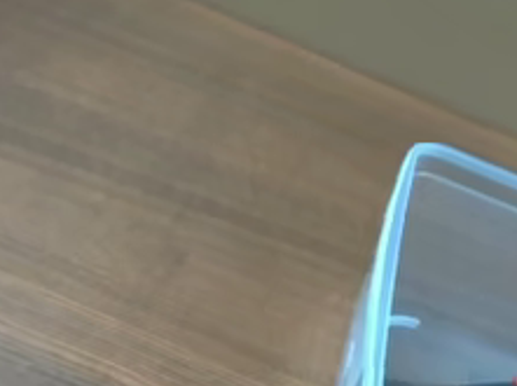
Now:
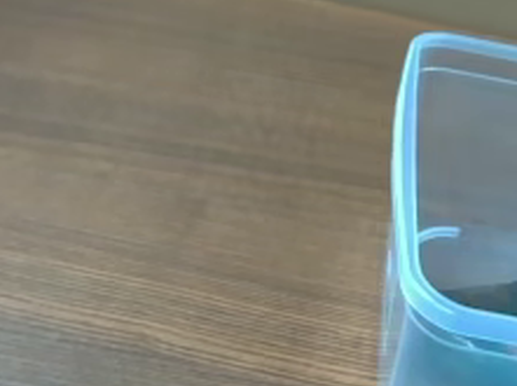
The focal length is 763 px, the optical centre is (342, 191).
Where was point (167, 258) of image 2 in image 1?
[143, 302]
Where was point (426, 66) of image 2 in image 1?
[420, 171]
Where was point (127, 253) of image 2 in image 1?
[106, 291]
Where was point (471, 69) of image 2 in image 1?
[459, 181]
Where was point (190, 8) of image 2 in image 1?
[205, 45]
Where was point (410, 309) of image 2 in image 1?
out of view
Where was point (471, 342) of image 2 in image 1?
out of view
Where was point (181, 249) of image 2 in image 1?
[157, 295]
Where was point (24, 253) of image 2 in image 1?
[9, 274]
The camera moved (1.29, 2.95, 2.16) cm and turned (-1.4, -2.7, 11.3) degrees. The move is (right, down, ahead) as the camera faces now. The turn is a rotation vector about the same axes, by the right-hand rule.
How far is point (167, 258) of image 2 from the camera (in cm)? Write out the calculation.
In image 1: (143, 302)
Lens distortion: small
Without the rotation = (143, 302) rotated by (1.4, 2.7, -11.3) degrees = (205, 315)
Shift in y = 315 − 258 = 57 px
Pixels from centre = 315 − 191 = 124 px
Depth = (focal length × move down − pixels from centre × move ahead) ÷ shift = (763 × 2.95 − 124 × 2.16) ÷ 57 = (2250.85 − 267.84) ÷ 57 = 1983.01 ÷ 57 = 34.8 cm
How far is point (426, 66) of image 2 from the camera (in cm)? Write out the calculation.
In image 1: (420, 171)
Lens distortion: small
Without the rotation = (420, 171) rotated by (1.4, 2.7, -11.3) degrees = (449, 134)
Shift in y = 134 − 66 = 68 px
Pixels from centre = 134 − 191 = -57 px
Depth = (focal length × move down − pixels from centre × move ahead) ÷ shift = (763 × 2.95 − (-57) × 2.16) ÷ 68 = (2250.85 − (-123.12)) ÷ 68 = 2373.97 ÷ 68 = 34.9 cm
